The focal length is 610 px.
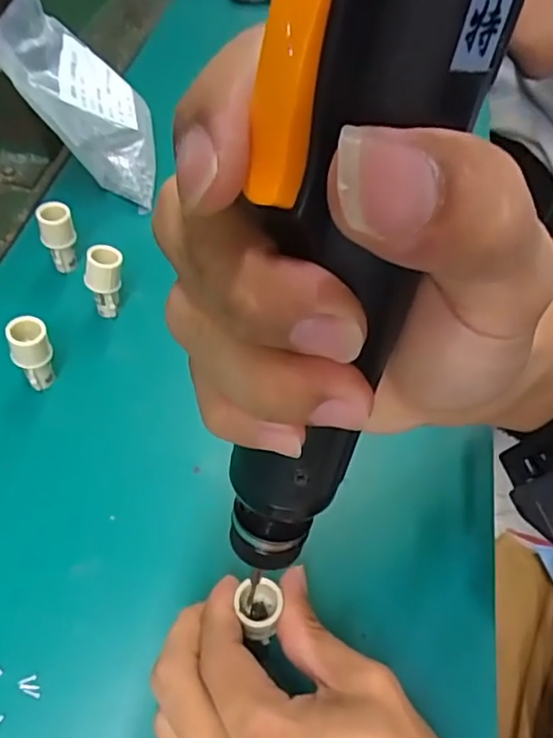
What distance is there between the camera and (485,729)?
0.256m

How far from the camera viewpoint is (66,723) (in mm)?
231

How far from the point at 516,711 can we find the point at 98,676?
12.14 inches

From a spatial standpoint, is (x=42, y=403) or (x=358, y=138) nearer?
(x=358, y=138)

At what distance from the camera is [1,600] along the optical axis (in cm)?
25.8

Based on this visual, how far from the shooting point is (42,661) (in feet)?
0.800

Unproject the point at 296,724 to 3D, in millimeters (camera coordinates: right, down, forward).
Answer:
(6, 109, 180)

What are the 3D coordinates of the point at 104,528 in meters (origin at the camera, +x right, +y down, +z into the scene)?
(-0.082, 0.076, 0.282)

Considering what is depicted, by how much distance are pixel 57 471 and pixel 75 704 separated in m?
0.109

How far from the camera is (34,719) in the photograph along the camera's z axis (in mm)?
230

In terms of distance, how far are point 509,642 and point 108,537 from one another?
311 millimetres

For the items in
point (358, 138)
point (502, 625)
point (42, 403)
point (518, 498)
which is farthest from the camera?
point (502, 625)

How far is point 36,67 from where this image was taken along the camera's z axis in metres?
0.377

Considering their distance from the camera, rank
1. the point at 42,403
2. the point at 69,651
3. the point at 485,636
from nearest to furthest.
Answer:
the point at 69,651 < the point at 485,636 < the point at 42,403

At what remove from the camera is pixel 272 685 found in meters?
0.195

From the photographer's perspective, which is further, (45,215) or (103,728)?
(45,215)

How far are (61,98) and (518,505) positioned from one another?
34.7cm

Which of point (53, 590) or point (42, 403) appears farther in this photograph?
point (42, 403)

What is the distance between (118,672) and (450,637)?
15.0 centimetres

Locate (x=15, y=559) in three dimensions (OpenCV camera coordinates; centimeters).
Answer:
(-11.9, 8.7, 27.0)

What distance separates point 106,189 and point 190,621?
1.010 feet

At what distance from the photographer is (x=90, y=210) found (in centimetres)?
41.8

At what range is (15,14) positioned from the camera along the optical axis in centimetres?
36.7
